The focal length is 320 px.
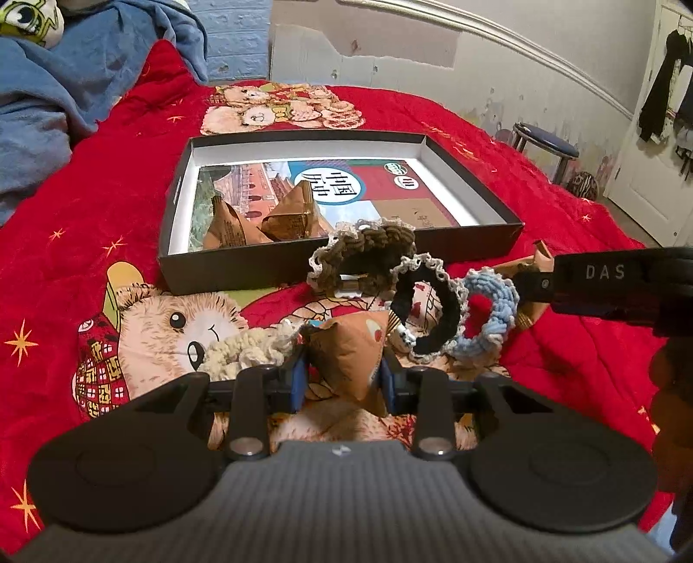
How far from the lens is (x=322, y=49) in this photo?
0.869m

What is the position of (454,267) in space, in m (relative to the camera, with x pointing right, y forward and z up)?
(0.102, 0.280, 0.007)

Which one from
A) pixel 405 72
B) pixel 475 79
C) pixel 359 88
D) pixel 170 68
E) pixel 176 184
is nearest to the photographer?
pixel 176 184

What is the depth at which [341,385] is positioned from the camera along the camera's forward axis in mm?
130

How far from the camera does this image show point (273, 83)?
640 mm

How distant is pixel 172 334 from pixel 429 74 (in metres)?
1.260

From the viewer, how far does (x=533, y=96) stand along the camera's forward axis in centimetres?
124.4

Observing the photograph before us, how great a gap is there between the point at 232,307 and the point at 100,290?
0.116 meters

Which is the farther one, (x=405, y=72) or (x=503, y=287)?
(x=405, y=72)

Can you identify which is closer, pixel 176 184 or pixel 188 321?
pixel 188 321

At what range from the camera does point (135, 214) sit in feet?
0.890

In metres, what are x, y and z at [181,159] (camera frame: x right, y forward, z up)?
(-0.169, 0.292, 0.121)

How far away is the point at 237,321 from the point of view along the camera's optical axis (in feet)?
0.696

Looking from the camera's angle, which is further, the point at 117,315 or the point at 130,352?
the point at 117,315

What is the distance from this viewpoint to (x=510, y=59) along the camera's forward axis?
1.066 meters

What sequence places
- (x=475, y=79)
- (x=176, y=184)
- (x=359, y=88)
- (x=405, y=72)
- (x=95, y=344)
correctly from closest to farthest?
(x=95, y=344) → (x=176, y=184) → (x=359, y=88) → (x=405, y=72) → (x=475, y=79)

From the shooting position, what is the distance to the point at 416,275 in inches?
8.60

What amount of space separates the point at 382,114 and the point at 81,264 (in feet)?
1.872

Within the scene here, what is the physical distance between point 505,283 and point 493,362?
61 millimetres

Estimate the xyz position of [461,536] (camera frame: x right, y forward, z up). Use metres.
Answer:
(0.018, 0.035, -0.040)

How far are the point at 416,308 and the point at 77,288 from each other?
27.7 cm

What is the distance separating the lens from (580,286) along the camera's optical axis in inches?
4.64

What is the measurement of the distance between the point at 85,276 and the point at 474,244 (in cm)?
34.3
